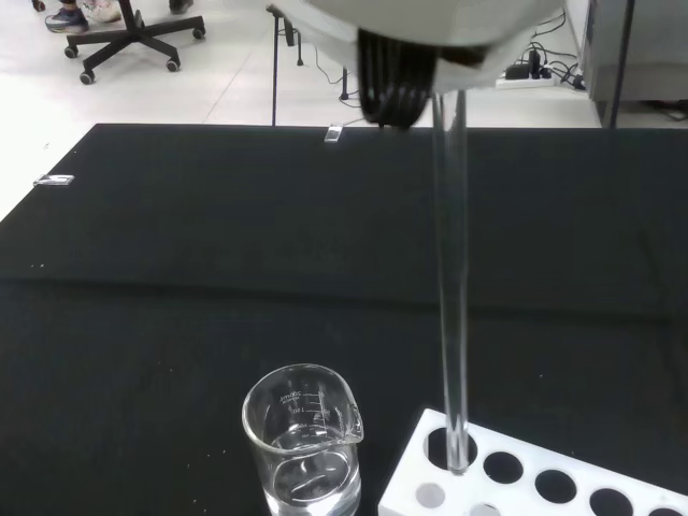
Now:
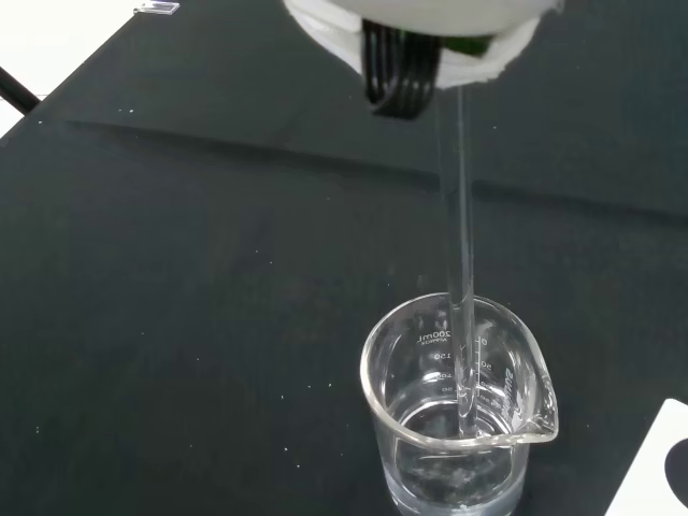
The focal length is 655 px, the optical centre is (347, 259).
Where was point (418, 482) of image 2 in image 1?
[286, 488]
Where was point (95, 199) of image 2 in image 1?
[18, 339]
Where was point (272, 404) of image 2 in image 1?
[182, 471]
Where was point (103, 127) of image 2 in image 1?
[18, 281]
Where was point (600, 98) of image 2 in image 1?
[400, 229]
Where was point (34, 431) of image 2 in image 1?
out of view
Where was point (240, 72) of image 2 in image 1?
[131, 228]
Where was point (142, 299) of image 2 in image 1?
[69, 411]
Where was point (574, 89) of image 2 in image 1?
[382, 224]
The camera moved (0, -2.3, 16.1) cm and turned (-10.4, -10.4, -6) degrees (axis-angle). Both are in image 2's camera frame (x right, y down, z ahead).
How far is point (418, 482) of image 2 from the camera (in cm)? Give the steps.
Match in image 1: (286, 488)
Lens distortion: small
Without the rotation = (286, 488) rotated by (10.4, 10.4, 6) degrees = (389, 360)
Disparity in y = 360 - 482 = -122 px
Pixels from centre = 360 - 259 = 101 px
Depth = (focal length * move down - pixels from centre * move ahead) / disparity = (655 * (-2.3) - 101 * 16.1) / (-122) = (-1506.5 - 1626.1) / (-122) = -3132.6 / (-122) = 25.7 cm
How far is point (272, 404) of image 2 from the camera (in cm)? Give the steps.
Match in image 1: (182, 471)
Lens distortion: small
Without the rotation = (182, 471) rotated by (10.4, 10.4, 6) degrees = (294, 330)
Disparity in y = 330 - 404 = -74 px
Pixels from centre = 330 - 259 = 71 px
Depth = (focal length * move down - pixels from centre * move ahead) / disparity = (655 * (-2.3) - 71 * 16.1) / (-74) = (-1506.5 - 1143.1) / (-74) = -2649.6 / (-74) = 35.8 cm
